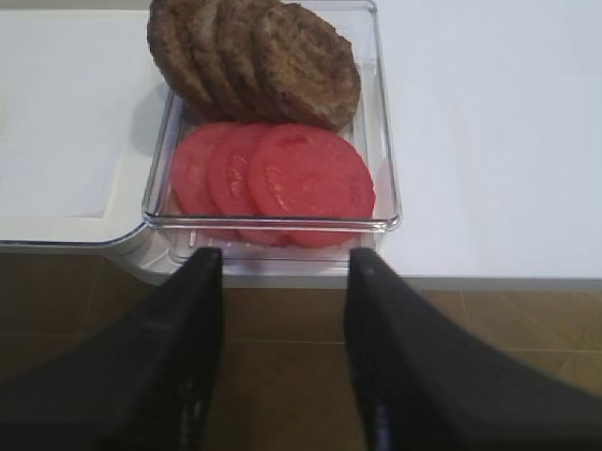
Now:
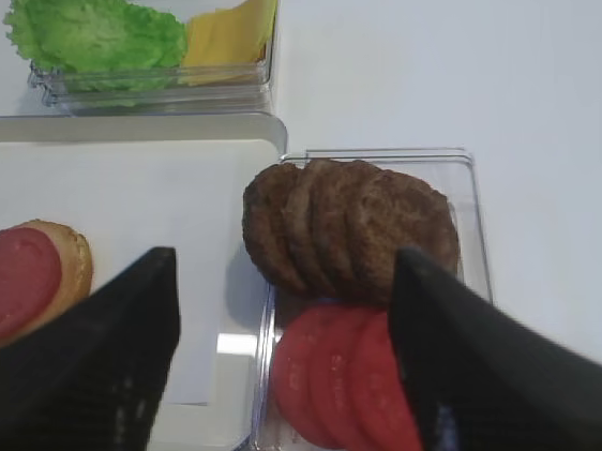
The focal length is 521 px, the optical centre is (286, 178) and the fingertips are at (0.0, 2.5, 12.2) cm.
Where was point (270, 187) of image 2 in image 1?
[178, 2]
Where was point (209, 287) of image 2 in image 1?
[113, 125]
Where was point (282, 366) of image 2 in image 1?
[181, 165]
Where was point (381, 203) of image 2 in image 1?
[287, 23]
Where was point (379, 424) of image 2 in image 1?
[272, 203]
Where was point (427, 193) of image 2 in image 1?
[333, 35]
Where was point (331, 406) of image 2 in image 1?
[227, 192]
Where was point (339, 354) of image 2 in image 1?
[239, 154]
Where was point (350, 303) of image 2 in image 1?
[252, 120]
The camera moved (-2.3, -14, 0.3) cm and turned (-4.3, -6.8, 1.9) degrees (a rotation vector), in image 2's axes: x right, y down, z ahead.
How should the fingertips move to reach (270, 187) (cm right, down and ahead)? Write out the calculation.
Match in image 1: (178, 2)
Lens distortion: small
Corrected for the turn = (178, 2) rotated by (4.3, 6.8, -1.9) degrees = (233, -36)
Disparity in y = -36 - 187 = -223 px
Pixels from centre = -36 - 178 = -214 px
Depth = (focal length * move down - pixels from centre * move ahead) / disparity = (521 * (-14) - (-214) * 0.3) / (-223) = (-7294 - (-64.2)) / (-223) = -7229.8 / (-223) = 32.4 cm
Right of the camera = (x - centre x) * depth / focal length = (270 - 286) * 32.4 / 521 = -1.0 cm
Down from the camera = (y - centre y) * depth / focal length = (187 - 178) * 32.4 / 521 = 0.6 cm
From the fingertips = (right, down, depth) - fingertips = (-1.0, 0.6, 32.4) - (0.0, 2.5, 12.2) = (-1.0, -1.9, 20.2) cm
Would closing now pinch that exact spot? no
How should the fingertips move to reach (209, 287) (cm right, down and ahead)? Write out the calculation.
Match in image 1: (113, 125)
Lens distortion: small
Corrected for the turn = (113, 125) rotated by (4.3, 6.8, -1.9) degrees = (176, 92)
Disparity in y = 92 - 287 = -195 px
Pixels from centre = 92 - 178 = -86 px
Depth = (focal length * move down - pixels from centre * move ahead) / disparity = (521 * (-14) - (-86) * 0.3) / (-195) = (-7294 - (-25.8)) / (-195) = -7268.2 / (-195) = 37.3 cm
Right of the camera = (x - centre x) * depth / focal length = (209 - 286) * 37.3 / 521 = -5.5 cm
Down from the camera = (y - centre y) * depth / focal length = (287 - 178) * 37.3 / 521 = 7.8 cm
From the fingertips = (right, down, depth) - fingertips = (-5.5, 7.8, 37.3) - (0.0, 2.5, 12.2) = (-5.5, 5.3, 25.1) cm
Would closing now pinch that exact spot? no
